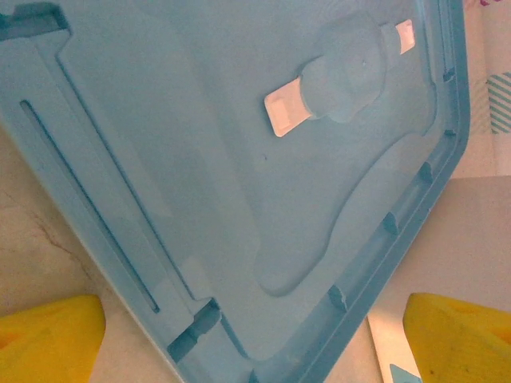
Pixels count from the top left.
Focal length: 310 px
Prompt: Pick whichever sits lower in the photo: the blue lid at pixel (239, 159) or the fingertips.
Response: the fingertips

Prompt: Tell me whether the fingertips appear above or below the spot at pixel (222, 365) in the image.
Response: above

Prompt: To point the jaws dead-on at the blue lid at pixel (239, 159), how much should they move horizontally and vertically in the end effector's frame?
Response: left: 0.2 in / up: 1.1 in

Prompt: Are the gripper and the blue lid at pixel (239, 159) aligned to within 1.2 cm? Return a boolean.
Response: false

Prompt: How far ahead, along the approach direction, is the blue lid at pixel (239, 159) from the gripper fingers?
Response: about 2.0 in

